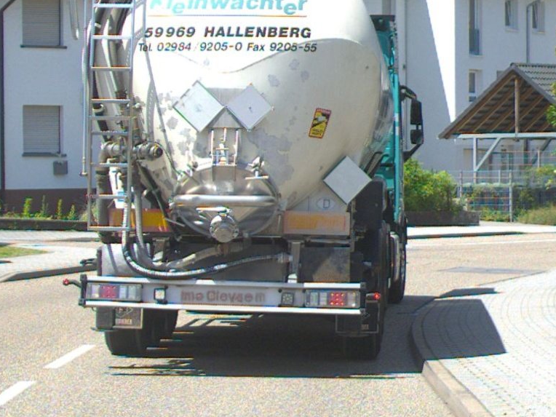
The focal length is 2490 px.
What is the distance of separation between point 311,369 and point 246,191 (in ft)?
7.85

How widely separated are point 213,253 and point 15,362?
219 cm

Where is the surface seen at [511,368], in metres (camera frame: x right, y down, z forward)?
(1.89, 1.29, 20.17)

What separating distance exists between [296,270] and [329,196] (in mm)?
663

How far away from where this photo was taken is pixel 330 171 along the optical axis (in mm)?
20396

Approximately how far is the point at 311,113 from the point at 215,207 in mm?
1126

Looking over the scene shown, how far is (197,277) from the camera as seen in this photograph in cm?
1999

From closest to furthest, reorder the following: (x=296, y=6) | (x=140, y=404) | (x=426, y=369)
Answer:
1. (x=140, y=404)
2. (x=296, y=6)
3. (x=426, y=369)

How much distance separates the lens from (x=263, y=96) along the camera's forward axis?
19.9 metres

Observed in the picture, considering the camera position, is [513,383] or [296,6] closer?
[513,383]

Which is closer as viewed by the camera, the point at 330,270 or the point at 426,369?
the point at 330,270

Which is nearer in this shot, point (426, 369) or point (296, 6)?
point (296, 6)

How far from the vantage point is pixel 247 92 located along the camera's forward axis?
1998 centimetres

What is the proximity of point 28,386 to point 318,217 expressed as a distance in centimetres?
293

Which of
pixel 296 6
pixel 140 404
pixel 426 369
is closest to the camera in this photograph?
pixel 140 404

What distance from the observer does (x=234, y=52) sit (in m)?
20.0

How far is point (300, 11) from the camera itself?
2011 cm

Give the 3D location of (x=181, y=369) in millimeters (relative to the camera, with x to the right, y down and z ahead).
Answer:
(-830, 1376, 21467)

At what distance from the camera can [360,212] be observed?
818 inches

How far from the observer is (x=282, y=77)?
789 inches

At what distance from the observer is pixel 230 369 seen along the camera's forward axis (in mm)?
21525

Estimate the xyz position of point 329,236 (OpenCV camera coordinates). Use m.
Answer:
(0.43, 0.23, 20.63)

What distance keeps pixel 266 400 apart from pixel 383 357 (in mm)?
4071
